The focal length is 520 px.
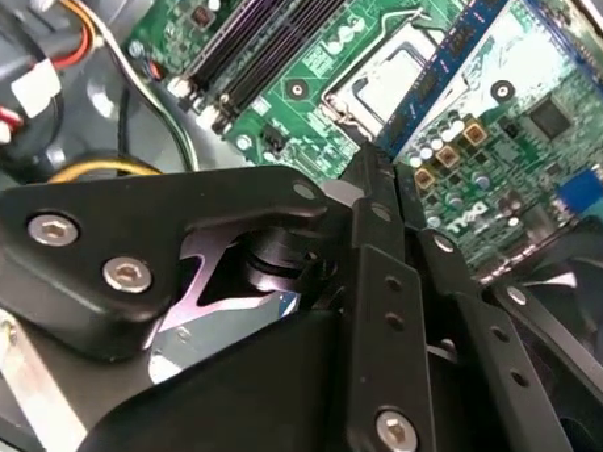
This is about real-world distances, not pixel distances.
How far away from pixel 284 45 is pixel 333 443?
223 mm

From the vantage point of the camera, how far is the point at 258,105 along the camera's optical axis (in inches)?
11.03

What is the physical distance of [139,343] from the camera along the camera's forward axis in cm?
7.7

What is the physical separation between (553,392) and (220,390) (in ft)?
0.234

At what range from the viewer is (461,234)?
305mm

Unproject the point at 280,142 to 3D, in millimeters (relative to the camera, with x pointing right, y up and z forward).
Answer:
(-11, 46, 289)

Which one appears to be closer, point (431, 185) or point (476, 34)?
point (476, 34)

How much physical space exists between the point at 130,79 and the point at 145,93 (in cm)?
1.1

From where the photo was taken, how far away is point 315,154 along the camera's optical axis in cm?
29.1

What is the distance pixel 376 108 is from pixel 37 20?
0.163 meters

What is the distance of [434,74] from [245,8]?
0.108 m

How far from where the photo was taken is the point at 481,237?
304mm

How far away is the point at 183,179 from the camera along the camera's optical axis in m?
0.103

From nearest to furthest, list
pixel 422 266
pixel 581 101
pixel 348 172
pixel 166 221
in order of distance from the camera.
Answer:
pixel 166 221
pixel 422 266
pixel 348 172
pixel 581 101

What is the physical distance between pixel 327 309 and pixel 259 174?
0.036 meters

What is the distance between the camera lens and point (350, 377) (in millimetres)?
70

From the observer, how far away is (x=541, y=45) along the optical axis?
0.243m

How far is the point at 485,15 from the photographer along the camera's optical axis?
6.44 inches

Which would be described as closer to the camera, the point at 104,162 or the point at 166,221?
the point at 166,221

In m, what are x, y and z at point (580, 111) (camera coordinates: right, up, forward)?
(0.145, 0.060, 0.258)

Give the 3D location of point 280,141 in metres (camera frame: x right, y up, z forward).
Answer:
(-0.011, 0.047, 0.288)

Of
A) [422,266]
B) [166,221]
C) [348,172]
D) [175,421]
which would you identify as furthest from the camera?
[348,172]
